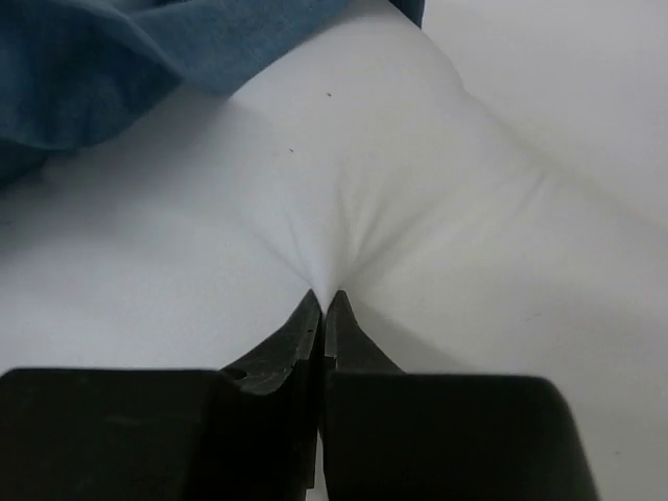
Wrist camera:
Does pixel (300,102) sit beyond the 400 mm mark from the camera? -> No
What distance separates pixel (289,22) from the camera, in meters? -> About 0.178 m from the camera.
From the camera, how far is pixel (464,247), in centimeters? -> Its depth is about 16.2 cm.
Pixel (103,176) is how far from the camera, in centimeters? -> 16.2 cm, roughly.
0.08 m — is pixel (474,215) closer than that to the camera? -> No
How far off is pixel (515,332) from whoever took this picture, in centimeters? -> Looks like 15.3 cm.
